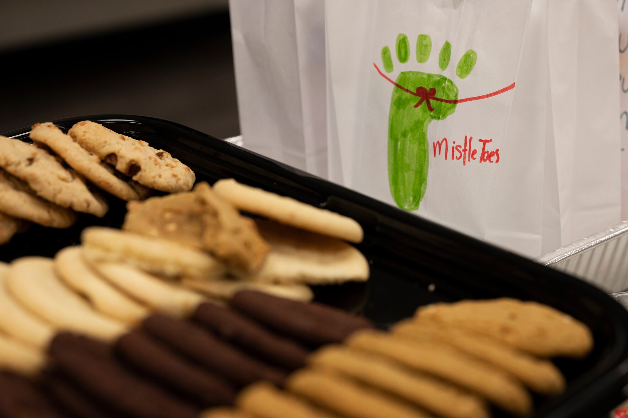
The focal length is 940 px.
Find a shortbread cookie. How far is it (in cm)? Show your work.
Position in the image: (449, 367)
Opposite edges: (354, 333), (530, 399)
Size in pixels = sqrt((530 - 354)^2 + (399 - 333)^2) = 188 px
Physical size ≈ 6.1 cm
Depth = focal length * physical size / size in pixels = 940 * 6.1 / 188 = 30.5 cm
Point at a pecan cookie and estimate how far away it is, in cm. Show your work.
Position in the image: (200, 226)
Opposite edges: (128, 203), (268, 248)
Size in pixels = sqrt((268 - 128)^2 + (248 - 203)^2) = 147 px
Physical size ≈ 5.7 cm
Depth = focal length * physical size / size in pixels = 940 * 5.7 / 147 = 36.4 cm
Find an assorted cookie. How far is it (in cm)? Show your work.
Position in the image: (289, 211)
Opposite edges: (213, 186), (363, 235)
Size in pixels = sqrt((363 - 213)^2 + (235 - 186)^2) = 158 px
Physical size ≈ 6.3 cm
Depth = focal length * physical size / size in pixels = 940 * 6.3 / 158 = 37.5 cm
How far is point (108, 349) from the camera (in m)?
0.32
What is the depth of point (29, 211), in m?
0.43
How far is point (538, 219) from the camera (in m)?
0.56
